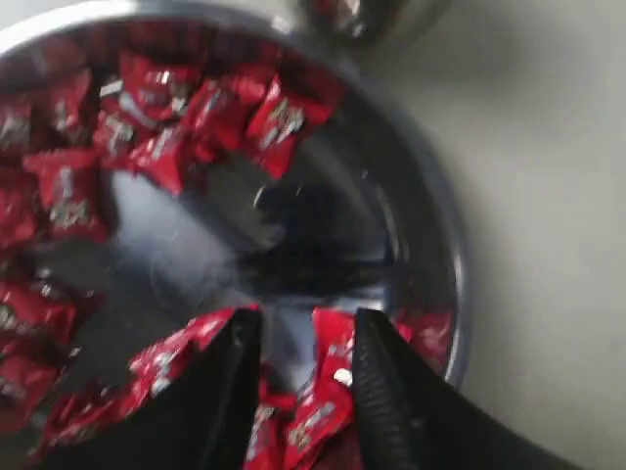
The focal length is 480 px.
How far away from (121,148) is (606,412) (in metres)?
0.24

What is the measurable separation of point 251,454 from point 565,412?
14.2 cm

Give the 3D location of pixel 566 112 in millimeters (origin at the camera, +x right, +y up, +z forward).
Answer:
(115, 46, 219)

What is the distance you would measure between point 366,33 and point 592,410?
0.637 feet

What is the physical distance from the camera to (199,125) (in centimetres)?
18.8

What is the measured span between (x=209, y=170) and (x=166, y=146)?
0.078 ft

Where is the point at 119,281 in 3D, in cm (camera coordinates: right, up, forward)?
(-8.6, -3.0, 21.8)

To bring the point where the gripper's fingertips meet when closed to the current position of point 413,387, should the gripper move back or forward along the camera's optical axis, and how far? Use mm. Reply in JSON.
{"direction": "back", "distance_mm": 38}

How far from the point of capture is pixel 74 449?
2.42 inches

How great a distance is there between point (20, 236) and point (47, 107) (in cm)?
5.3

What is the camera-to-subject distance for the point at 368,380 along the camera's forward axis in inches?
3.92

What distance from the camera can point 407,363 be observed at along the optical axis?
3.55 inches

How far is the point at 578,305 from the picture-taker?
0.722 ft

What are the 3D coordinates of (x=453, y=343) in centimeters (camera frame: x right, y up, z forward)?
(5.4, -4.9, 18.5)

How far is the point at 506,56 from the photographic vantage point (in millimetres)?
219

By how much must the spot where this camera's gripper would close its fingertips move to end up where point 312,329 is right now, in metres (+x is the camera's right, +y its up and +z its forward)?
(0.001, -0.020, 0.098)

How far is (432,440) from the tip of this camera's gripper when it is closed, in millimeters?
57

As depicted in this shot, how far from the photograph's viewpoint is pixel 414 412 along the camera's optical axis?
74 mm

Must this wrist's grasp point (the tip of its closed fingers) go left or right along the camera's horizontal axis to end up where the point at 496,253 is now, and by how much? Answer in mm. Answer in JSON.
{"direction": "right", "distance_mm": 85}

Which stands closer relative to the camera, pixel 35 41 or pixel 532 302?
pixel 35 41

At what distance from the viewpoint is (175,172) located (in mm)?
200

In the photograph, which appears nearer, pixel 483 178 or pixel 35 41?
pixel 35 41

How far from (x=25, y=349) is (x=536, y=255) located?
0.23m

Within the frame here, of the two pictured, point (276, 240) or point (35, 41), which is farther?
point (276, 240)

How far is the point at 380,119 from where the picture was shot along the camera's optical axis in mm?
187
